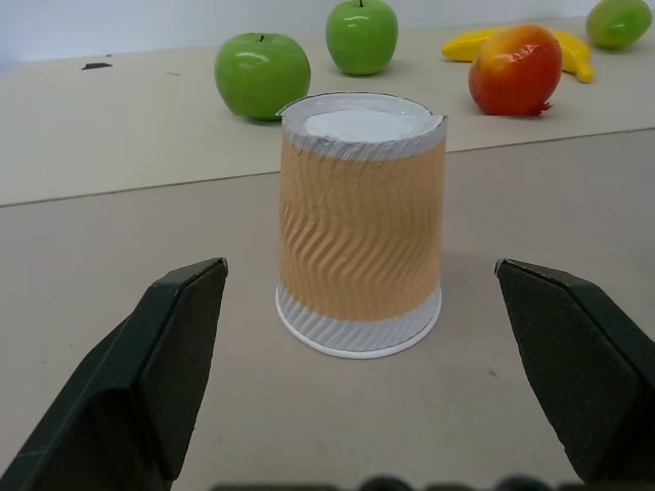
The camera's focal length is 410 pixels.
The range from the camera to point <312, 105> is 15.2 centimeters.
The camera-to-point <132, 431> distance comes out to 6.1 centimeters.
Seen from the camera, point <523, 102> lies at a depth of 31.3 centimeters.
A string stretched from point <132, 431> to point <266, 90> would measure 28.8 centimeters.
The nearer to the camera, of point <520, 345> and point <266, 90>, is point <520, 345>.
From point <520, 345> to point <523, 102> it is 28.0 centimeters.
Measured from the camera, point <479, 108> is 35.1 centimeters away.
